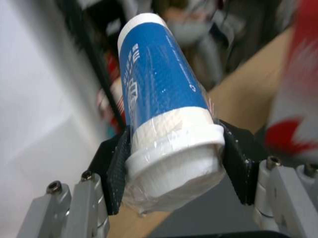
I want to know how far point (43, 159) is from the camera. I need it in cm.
The depth of point (43, 159) is 40.3 centimeters.
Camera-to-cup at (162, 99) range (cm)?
The distance between the lens and the cup at (162, 99) is 11.2 centimeters.
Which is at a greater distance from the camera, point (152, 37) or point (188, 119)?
Of point (152, 37) and point (188, 119), the one farther from the camera is point (152, 37).
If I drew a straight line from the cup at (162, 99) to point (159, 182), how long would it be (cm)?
The segment joining the cup at (162, 99) and point (159, 182) has a length of 4.1 centimeters.
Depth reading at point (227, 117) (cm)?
The distance between the lens and point (227, 117) is 53.3 centimeters.
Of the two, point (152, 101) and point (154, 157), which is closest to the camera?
Depth-wise, of point (152, 101) and point (154, 157), the nearer is point (154, 157).
